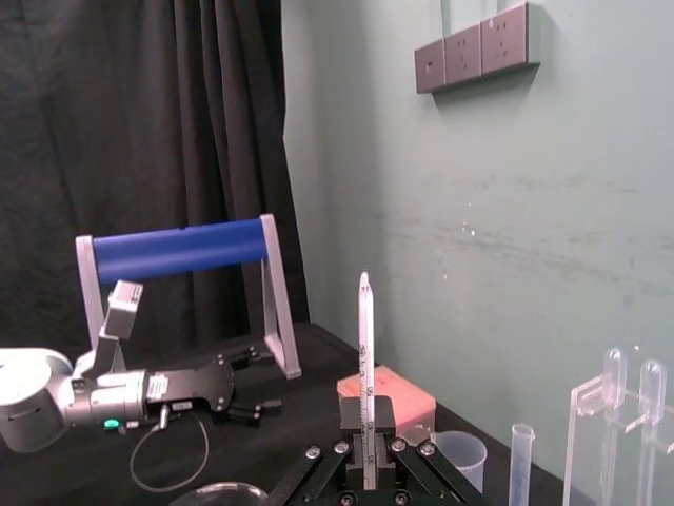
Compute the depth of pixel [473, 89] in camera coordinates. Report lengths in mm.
782 millimeters
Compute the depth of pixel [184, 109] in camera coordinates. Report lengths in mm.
1097 millimeters
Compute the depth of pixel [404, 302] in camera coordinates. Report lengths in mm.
1107 millimeters
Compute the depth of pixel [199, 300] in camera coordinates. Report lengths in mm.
1177 millimeters
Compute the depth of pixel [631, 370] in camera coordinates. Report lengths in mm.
624 millimeters
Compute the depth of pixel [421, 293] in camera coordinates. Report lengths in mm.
1036 millimeters
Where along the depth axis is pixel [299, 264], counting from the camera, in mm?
1112 millimeters
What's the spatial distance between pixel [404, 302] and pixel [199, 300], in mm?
576 millimeters
